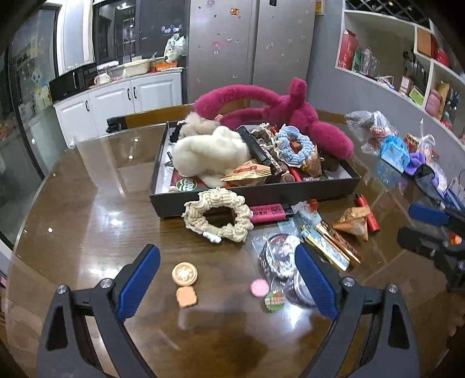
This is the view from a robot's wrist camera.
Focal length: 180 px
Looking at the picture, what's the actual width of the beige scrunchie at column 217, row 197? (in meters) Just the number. 0.063
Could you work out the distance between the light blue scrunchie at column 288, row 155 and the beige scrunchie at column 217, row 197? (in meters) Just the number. 0.118
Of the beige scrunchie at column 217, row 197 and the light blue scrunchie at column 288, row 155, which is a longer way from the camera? light blue scrunchie
